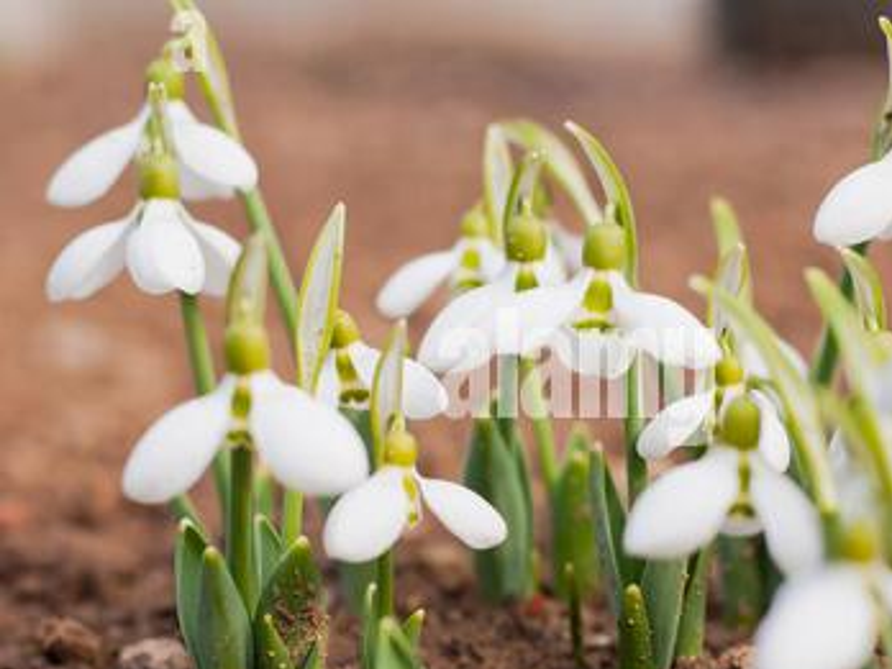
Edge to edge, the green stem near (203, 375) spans 0.4 cm.
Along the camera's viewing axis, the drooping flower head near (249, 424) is 44.3 cm out.
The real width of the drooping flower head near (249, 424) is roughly 3.4 cm.
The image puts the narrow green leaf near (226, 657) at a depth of 49.1 cm.
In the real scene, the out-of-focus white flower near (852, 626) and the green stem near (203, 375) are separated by 18.1 cm, point to point.
